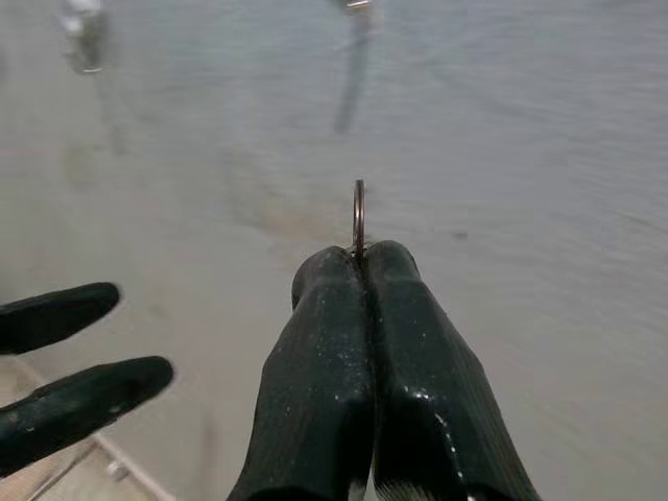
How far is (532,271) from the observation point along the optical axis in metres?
0.187

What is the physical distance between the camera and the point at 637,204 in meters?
0.153

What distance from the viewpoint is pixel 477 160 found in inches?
7.20

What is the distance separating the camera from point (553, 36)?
148 millimetres

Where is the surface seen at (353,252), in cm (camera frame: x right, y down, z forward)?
(0.5, 0.2, 10.7)

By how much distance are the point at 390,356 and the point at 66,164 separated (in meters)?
0.513

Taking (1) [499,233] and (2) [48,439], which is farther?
(1) [499,233]

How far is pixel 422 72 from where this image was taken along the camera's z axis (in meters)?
0.182

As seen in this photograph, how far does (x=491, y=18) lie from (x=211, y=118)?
0.612 ft

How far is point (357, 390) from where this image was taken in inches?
2.24

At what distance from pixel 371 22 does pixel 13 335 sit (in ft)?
0.780

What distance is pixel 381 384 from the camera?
0.198 feet

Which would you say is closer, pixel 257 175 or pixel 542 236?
pixel 542 236

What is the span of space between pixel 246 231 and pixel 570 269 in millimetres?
208

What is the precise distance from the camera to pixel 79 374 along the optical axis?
0.166 meters

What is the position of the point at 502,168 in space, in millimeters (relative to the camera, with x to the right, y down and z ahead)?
(72, -33, 178)
